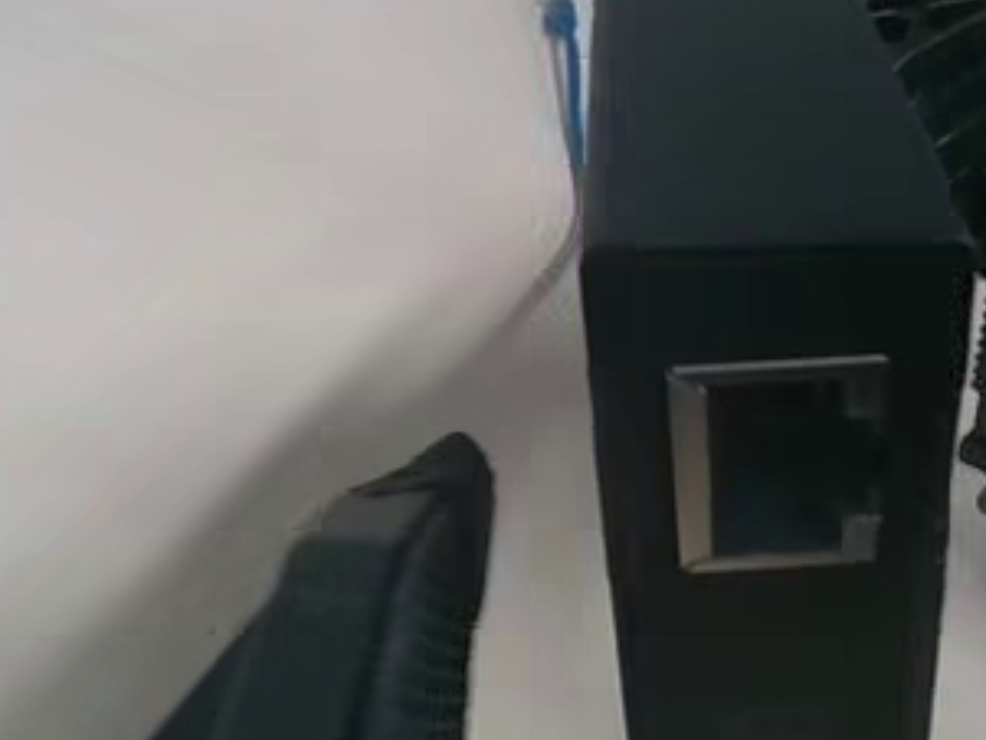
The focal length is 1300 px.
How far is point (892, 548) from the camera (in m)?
0.09
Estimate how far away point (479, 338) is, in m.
0.33
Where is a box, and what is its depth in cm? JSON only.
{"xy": [751, 437], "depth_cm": 8.7}
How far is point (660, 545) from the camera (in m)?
0.09
